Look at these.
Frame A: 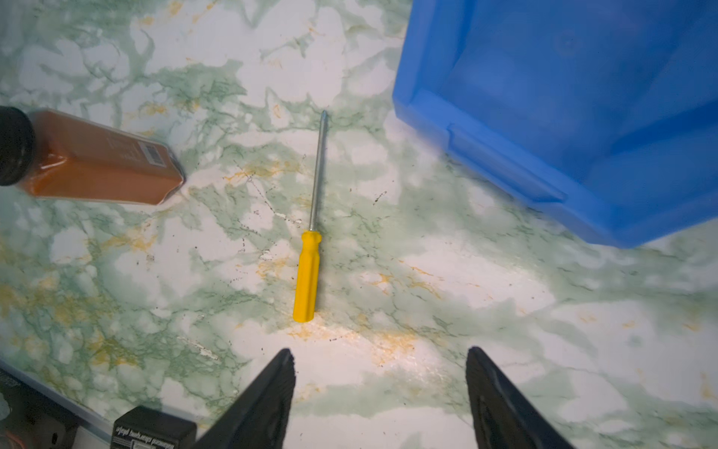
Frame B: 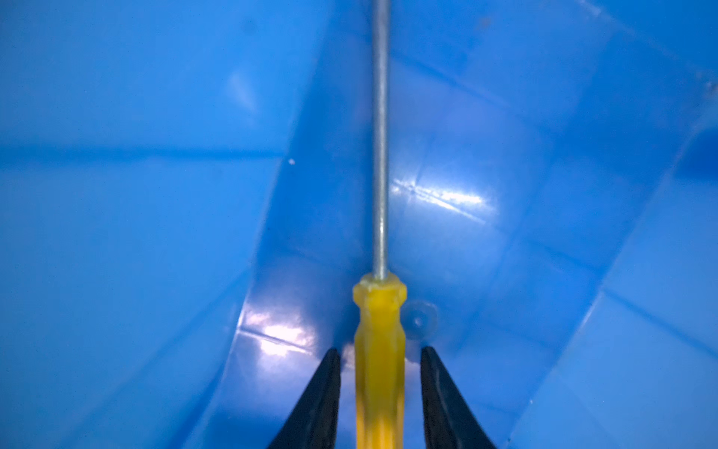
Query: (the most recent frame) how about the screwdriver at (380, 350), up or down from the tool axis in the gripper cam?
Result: up
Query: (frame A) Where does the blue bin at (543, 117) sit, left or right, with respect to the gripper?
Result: right
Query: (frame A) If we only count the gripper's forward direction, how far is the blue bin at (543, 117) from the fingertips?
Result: 14.4 cm
